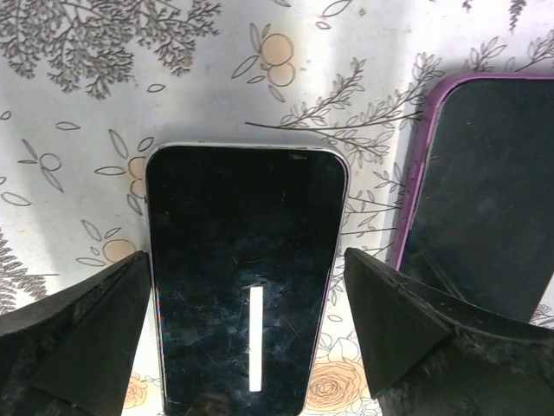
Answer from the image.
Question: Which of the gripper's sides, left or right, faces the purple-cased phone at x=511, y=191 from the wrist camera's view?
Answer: right

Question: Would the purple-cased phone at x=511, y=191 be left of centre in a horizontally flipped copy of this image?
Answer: yes

